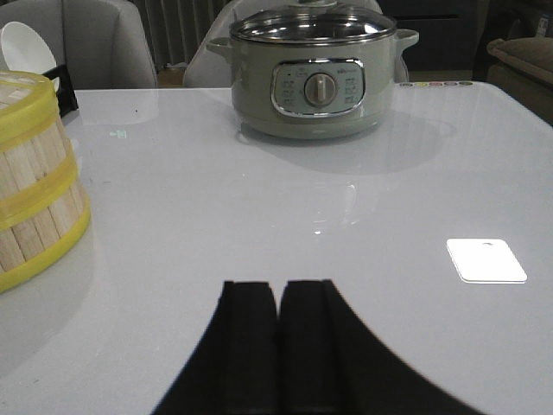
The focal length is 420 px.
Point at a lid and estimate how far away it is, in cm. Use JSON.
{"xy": [317, 23], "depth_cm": 59.9}
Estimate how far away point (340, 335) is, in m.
0.09
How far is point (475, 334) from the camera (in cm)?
30.9
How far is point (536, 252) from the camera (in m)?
0.39
